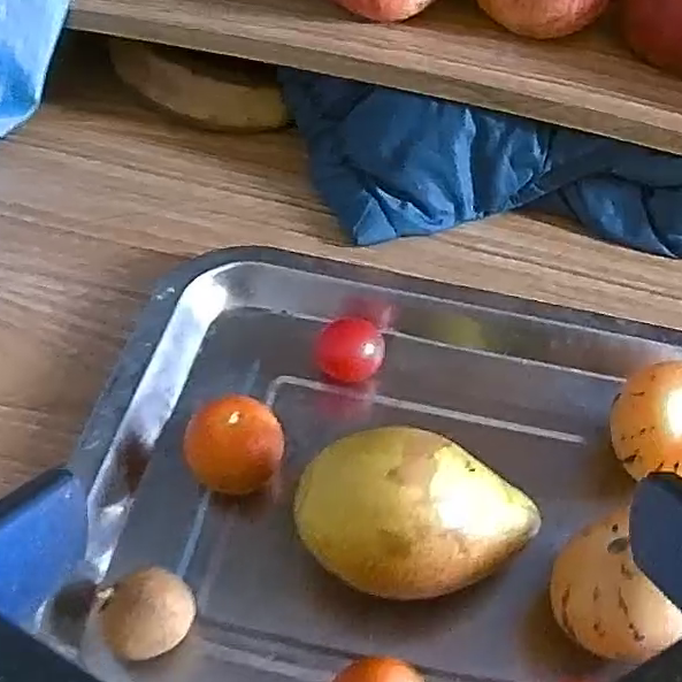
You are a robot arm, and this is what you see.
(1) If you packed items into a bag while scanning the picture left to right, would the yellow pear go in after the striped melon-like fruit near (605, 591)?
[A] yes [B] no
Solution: B
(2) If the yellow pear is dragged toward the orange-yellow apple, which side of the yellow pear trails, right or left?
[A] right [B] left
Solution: B
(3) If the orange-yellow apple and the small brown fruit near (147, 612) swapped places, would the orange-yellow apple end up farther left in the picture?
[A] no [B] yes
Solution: B
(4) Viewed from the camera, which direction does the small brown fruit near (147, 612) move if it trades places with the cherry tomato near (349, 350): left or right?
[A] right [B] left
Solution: A
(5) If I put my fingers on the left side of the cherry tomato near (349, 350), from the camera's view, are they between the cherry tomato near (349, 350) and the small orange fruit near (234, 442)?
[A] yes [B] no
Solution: A
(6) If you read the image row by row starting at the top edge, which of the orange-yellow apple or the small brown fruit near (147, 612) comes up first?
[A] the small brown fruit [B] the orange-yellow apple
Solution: B
